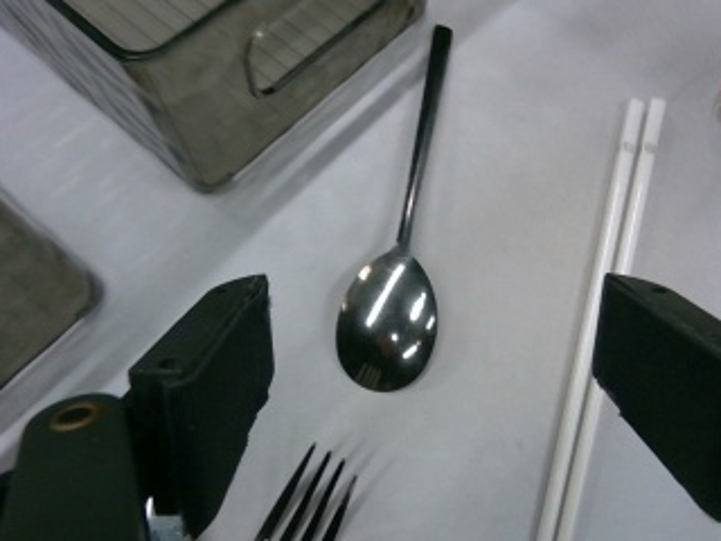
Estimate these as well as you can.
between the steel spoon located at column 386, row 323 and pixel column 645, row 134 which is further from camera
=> pixel column 645, row 134
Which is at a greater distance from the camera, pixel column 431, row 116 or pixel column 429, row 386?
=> pixel column 431, row 116
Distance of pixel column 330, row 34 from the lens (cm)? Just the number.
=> 19.6
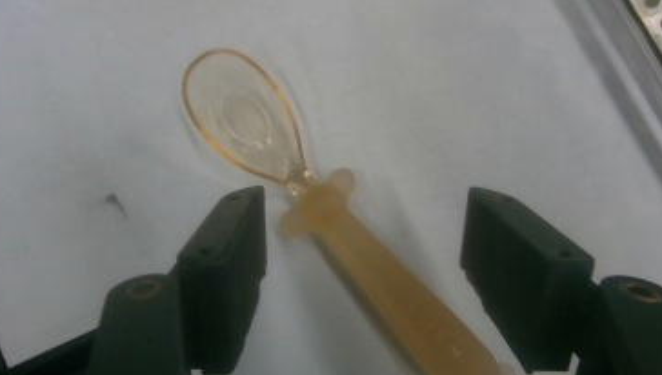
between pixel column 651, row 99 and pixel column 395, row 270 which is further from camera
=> pixel column 651, row 99
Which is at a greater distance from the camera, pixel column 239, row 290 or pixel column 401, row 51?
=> pixel column 401, row 51
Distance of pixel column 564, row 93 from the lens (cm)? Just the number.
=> 14.4
